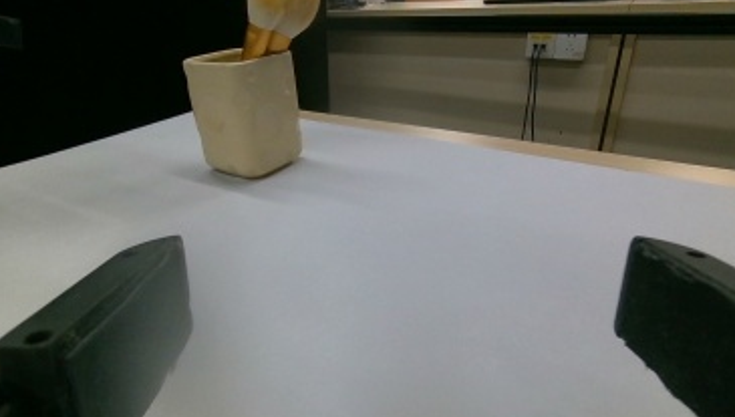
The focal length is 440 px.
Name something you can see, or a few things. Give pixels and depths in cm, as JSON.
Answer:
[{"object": "cup", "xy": [242, 111], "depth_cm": 38.6}]

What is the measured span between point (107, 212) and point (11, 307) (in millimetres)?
126

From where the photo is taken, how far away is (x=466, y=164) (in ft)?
1.403

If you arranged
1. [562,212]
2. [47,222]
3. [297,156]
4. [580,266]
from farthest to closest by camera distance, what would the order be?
[297,156], [47,222], [562,212], [580,266]

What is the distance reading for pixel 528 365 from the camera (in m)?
0.203

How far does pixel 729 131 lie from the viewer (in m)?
1.229

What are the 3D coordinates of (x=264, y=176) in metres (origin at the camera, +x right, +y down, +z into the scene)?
(-0.101, -0.031, 0.429)

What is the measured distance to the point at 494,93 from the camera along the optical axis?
1.497 meters

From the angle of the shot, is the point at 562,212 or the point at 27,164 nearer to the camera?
the point at 562,212

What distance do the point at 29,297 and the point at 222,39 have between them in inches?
37.04

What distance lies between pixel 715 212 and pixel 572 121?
1198 mm

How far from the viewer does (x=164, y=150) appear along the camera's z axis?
0.519m

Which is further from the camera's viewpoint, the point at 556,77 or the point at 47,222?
the point at 556,77

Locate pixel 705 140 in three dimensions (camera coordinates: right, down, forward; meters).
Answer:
(0.970, -0.196, 1.264)

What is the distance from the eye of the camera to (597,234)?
0.302 metres

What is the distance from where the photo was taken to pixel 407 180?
40.3 centimetres

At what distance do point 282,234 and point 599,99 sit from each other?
1334mm

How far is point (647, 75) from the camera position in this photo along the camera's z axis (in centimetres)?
127.7
